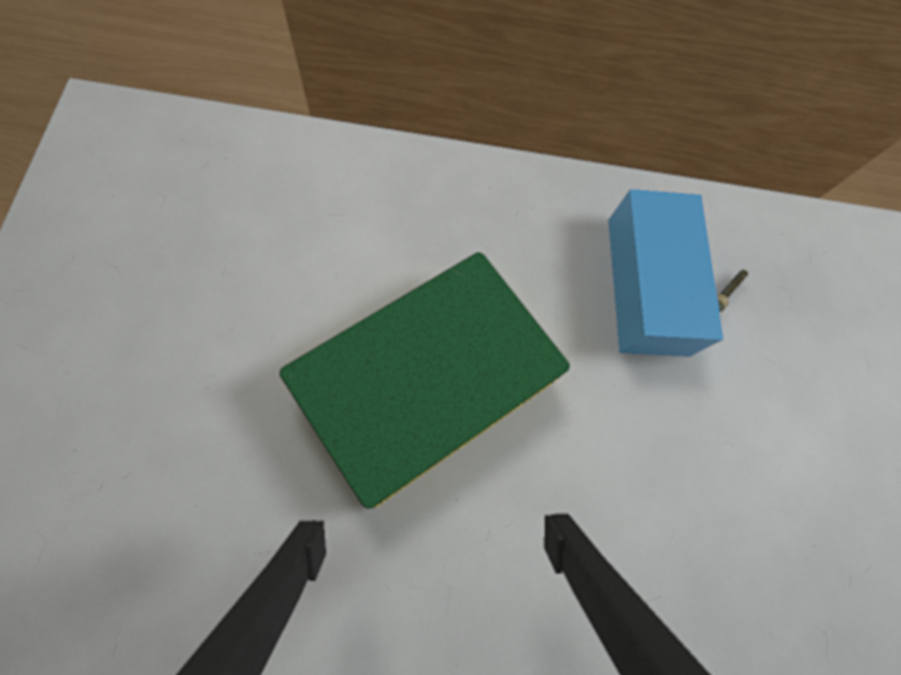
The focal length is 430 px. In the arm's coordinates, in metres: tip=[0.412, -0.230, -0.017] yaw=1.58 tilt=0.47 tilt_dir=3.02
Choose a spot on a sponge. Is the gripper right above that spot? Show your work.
Sponge: at (422, 377)
Spot straight below the gripper: (426, 524)
Offset right in the picture ≈ -0.001 m
Offset up in the picture ≈ 0.063 m
Picture right, in the arm's axes = (cos(yaw), sin(yaw)) = (cos(1.58), sin(1.58)) = (-0.009, 1.000)
Picture up, in the arm's axes = (-sin(yaw), cos(yaw)) = (-1.000, -0.009)
Move = offset right · picture right + offset up · picture up = -0.001 · (-0.009, 1.000) + 0.063 · (-1.000, -0.009) = (-0.063, -0.002) m
Goal = tip + move = (0.412, -0.230) + (-0.063, -0.002) = (0.349, -0.232) m
Distance to move = √((-0.063)² + (-0.002)²) = 0.063 m
Lined up (within 0.02 m)? 0.063 ≥ 0.02, so no
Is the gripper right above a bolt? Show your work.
Bolt: at (730, 290)
Spot straight below the gripper: (426, 524)
Offset right in the picture ≈ 0.166 m
Offset up in the picture ≈ 0.115 m
Picture right, in the arm's axes = (cos(yaw), sin(yaw)) = (cos(1.58), sin(1.58)) = (-0.009, 1.000)
Picture up, in the arm's axes = (-sin(yaw), cos(yaw)) = (-1.000, -0.009)
Move = offset right · picture right + offset up · picture up = 0.166 · (-0.009, 1.000) + 0.115 · (-1.000, -0.009) = (-0.116, 0.165) m
Goal = tip + move = (0.412, -0.230) + (-0.116, 0.165) = (0.296, -0.065) m
Distance to move = √((-0.116)² + 0.165²) = 0.202 m
Lined up (within 0.02 m)? 0.202 ≥ 0.02, so no
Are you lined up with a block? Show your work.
Block: at (662, 275)
Spot straight below the gripper: (426, 524)
Offset right in the picture ≈ 0.117 m
Offset up in the picture ≈ 0.114 m
Picture right, in the arm's axes = (cos(yaw), sin(yaw)) = (cos(1.58), sin(1.58)) = (-0.009, 1.000)
Picture up, in the arm's axes = (-sin(yaw), cos(yaw)) = (-1.000, -0.009)
Move = offset right · picture right + offset up · picture up = 0.117 · (-0.009, 1.000) + 0.114 · (-1.000, -0.009) = (-0.115, 0.116) m
Goal = tip + move = (0.412, -0.230) + (-0.115, 0.116) = (0.297, -0.114) m
Distance to move = √((-0.115)² + 0.116²) = 0.163 m
Lined up (within 0.02 m)? 0.163 ≥ 0.02, so no
